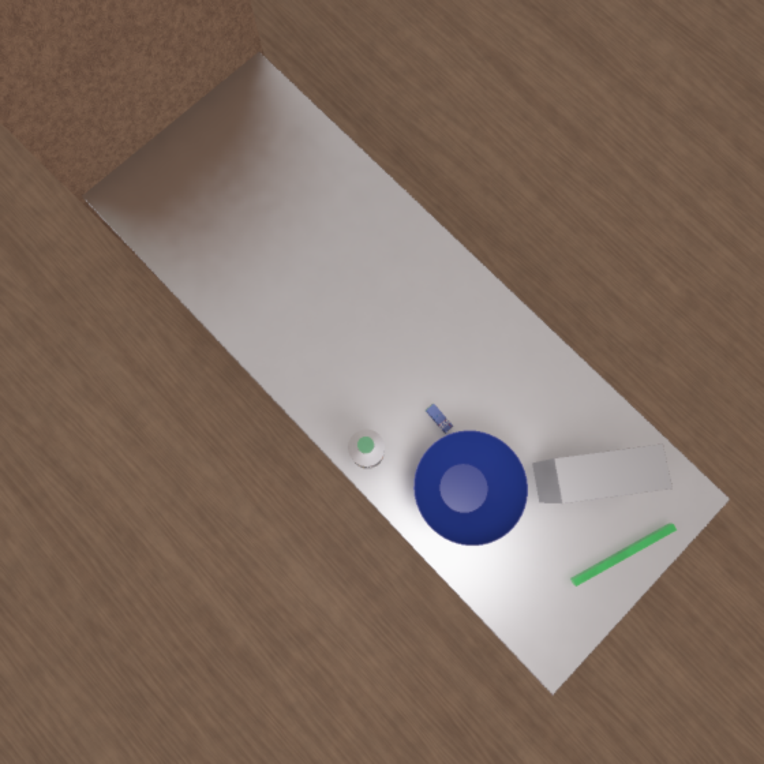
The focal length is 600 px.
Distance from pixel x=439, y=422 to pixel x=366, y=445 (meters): 0.234
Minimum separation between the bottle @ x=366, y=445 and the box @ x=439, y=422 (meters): 0.114
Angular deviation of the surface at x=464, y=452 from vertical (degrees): 43
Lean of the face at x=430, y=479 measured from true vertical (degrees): 42
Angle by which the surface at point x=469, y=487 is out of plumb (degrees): 90
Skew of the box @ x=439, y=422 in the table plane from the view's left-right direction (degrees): 50
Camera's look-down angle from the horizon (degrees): 79
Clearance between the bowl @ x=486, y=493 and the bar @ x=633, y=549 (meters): 0.180
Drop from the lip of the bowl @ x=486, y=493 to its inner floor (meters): 0.095
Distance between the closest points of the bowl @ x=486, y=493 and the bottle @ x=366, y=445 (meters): 0.068
